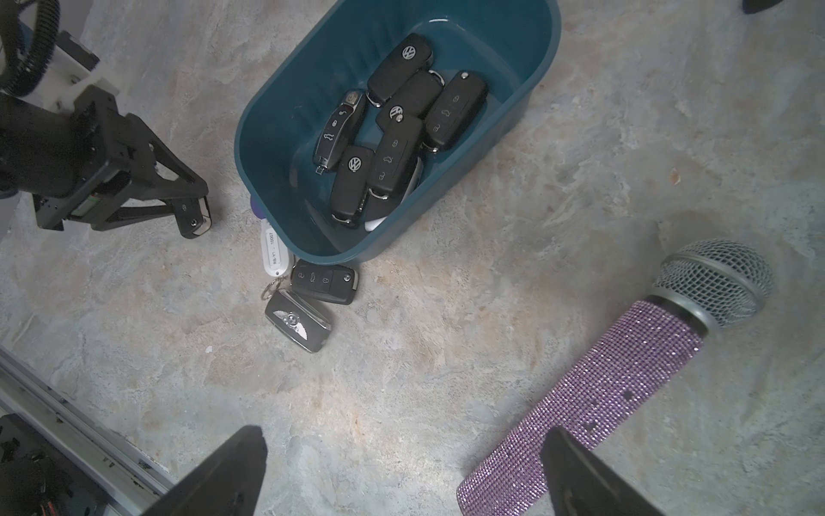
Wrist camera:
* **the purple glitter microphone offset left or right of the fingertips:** 18 cm right
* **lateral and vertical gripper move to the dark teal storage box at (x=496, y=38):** 8 cm right; 15 cm up
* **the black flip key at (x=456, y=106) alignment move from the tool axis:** 5 cm right; 9 cm up
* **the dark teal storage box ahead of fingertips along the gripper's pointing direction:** 26 cm
